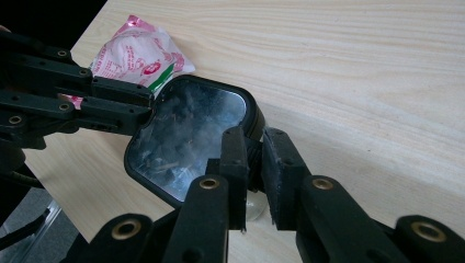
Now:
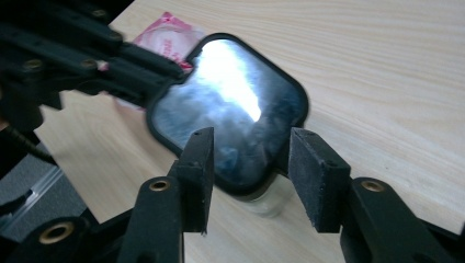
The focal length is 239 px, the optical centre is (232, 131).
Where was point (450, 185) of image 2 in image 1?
[438, 161]
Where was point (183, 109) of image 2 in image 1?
moved
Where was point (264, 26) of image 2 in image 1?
[231, 14]
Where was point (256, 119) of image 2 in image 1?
moved
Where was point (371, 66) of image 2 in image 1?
[344, 39]
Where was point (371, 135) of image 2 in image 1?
[350, 116]
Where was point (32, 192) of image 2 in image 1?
[49, 211]
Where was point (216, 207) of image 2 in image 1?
hidden
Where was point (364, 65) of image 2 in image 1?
[337, 39]
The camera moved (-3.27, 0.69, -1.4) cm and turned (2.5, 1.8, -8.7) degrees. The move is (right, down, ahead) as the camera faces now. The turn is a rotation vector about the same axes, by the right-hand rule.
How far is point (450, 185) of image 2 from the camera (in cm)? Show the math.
Match in image 1: (438, 161)
Lens distortion: small
Without the rotation = (438, 161) rotated by (-2.5, -1.8, 8.7) degrees = (420, 201)
Parallax in x = 420 − 450 = -30 px
Pixels from centre = 420 − 232 = 188 px
Depth = (focal length × move right − pixels from centre × move ahead) ÷ parallax = (239 × (-3.27) − 188 × (-1.4)) ÷ (-30) = (-781.53 − (-263.2)) ÷ (-30) = -518.33 ÷ (-30) = 17.3 cm
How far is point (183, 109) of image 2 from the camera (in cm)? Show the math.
Match in image 1: it moved, so can't triangulate
Depth ≈ 14.9 cm
